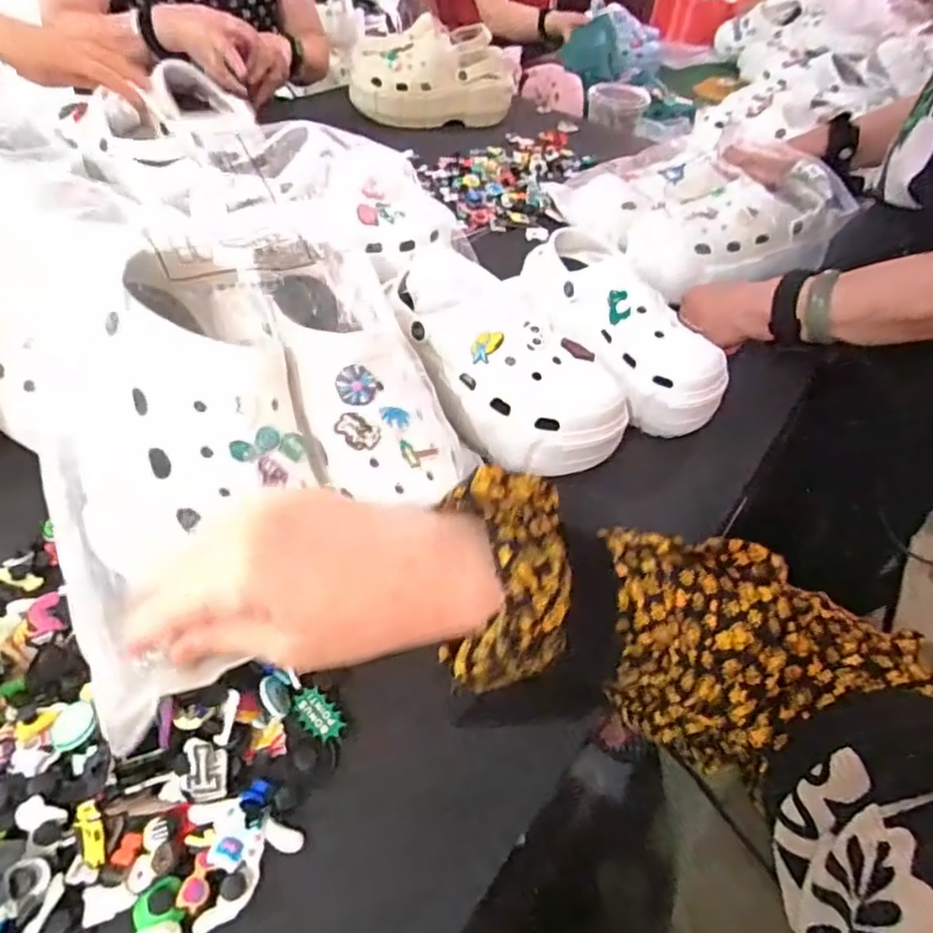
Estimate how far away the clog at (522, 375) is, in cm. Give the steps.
Endpoints: (391, 284), (606, 460)
Real size ~ 23.4 cm
Apparent size = sqrt((606 - 391)**2 + (460 - 284)**2) = 278 px
Focal length ~ 640 px
Depth = focal length * real size / apparent size = 640 * 23.4 / 278 = 53.9 cm
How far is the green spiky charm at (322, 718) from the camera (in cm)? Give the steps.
Endpoints: (301, 688), (336, 741)
Real size ~ 3.7 cm
Apparent size = sqrt((336 - 301)**2 + (741 - 688)**2) = 64 px
Depth = focal length * real size / apparent size = 640 * 3.7 / 64 = 37.0 cm
